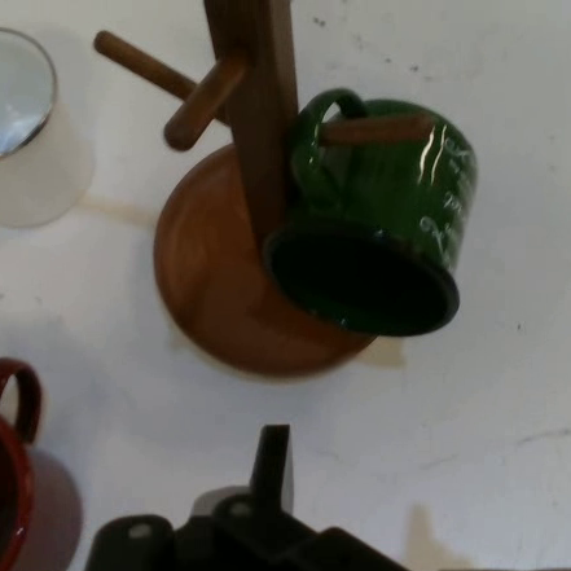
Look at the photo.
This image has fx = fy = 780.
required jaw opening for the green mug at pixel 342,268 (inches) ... 3
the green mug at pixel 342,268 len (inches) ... 4
